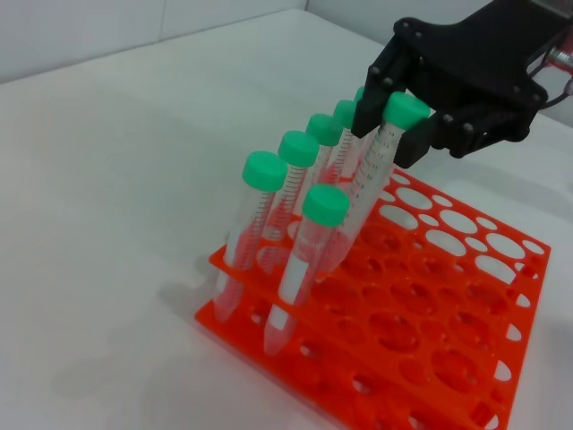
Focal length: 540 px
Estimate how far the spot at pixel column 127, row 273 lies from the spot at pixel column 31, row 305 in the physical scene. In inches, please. The segment joining the spot at pixel column 31, row 305 and the spot at pixel column 127, row 273 has a length of 2.3 inches.
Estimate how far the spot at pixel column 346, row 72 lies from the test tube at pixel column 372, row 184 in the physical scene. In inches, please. The actual distance between the test tube at pixel column 372, row 184 and the spot at pixel column 346, row 72 is close to 18.1 inches.
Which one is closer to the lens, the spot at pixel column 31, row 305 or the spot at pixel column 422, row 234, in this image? Between the spot at pixel column 422, row 234 and the spot at pixel column 31, row 305, the nearer to the camera turns out to be the spot at pixel column 31, row 305.
